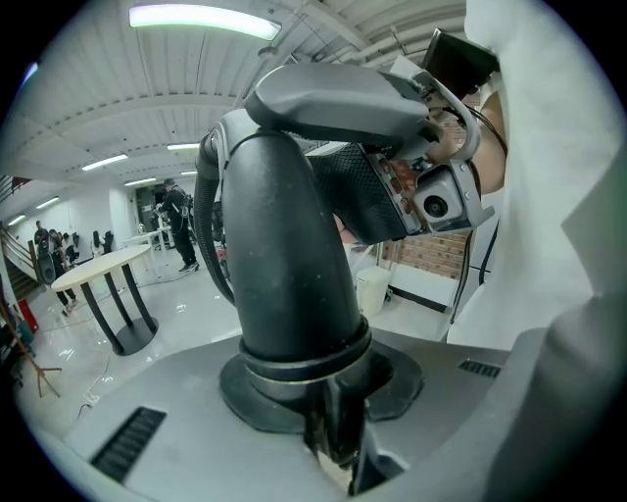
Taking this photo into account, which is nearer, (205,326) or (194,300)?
(205,326)

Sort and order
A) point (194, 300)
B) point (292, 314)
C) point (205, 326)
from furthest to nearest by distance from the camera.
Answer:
point (194, 300) > point (205, 326) > point (292, 314)

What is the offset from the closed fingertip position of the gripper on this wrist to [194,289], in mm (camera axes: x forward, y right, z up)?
(1495, -1651, -463)

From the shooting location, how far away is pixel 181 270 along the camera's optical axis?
205.4cm

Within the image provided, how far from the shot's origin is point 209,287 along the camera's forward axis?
1.679 metres

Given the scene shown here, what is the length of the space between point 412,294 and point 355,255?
0.774 metres

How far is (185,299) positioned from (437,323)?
2.676 metres

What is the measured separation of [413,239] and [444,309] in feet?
2.458

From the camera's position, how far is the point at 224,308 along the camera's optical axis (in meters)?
1.330

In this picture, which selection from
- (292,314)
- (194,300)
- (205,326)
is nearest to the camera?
(292,314)

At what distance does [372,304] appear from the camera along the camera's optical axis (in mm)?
1194

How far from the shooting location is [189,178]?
4732mm

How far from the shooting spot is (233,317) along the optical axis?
1.218 metres

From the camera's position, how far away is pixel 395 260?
1.502 m

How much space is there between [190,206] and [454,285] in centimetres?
363.8

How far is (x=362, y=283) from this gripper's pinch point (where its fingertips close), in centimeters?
112.1

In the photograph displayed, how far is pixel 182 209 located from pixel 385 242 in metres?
3.000

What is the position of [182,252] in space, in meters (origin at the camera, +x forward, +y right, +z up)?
(2.012, -2.306, -0.025)

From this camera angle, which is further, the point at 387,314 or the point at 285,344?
the point at 387,314

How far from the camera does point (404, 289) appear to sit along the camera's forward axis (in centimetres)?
142.2

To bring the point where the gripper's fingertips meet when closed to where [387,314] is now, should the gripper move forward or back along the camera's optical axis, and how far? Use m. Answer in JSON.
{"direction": "forward", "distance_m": 1.134}

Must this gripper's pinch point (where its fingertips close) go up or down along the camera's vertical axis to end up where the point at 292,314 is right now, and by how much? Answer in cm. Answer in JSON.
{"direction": "up", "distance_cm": 2.8}

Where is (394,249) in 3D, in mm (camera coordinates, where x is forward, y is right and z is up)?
(1492, 821, 16)

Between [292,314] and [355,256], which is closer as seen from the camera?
[292,314]

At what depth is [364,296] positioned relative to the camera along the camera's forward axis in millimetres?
1175

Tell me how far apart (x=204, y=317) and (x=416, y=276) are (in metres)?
2.148

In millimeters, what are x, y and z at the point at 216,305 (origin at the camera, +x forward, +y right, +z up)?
(1356, -1094, -585)
